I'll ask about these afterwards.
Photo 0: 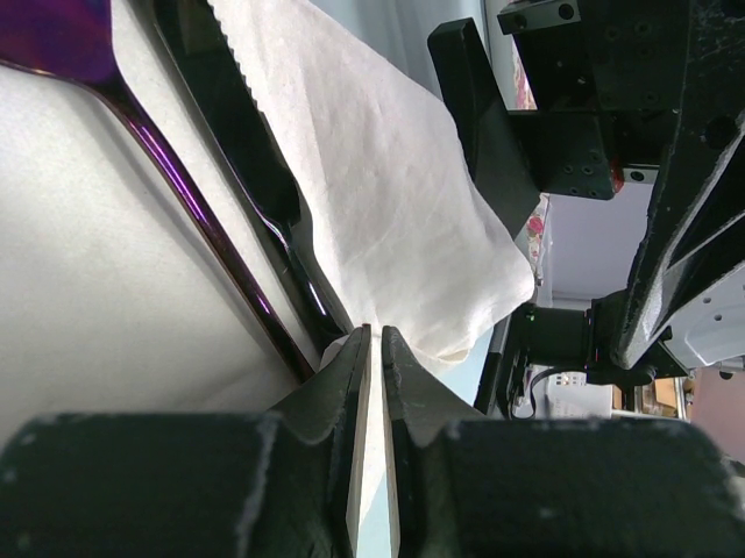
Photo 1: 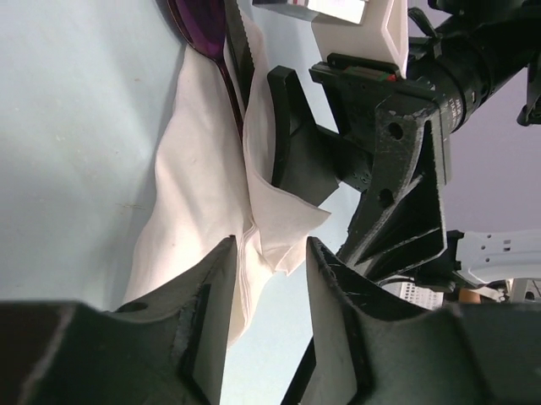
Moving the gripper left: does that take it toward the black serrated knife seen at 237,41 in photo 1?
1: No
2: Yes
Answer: 2
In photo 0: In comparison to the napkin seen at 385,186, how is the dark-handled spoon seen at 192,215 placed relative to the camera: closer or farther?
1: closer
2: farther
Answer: 1
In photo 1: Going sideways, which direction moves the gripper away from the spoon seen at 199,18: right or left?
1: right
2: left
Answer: 1
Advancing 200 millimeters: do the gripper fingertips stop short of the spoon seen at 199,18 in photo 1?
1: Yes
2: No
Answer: 2
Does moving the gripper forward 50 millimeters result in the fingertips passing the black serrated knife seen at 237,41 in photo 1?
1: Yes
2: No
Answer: 2
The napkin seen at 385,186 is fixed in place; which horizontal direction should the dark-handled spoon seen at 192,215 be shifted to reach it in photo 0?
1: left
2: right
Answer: 2
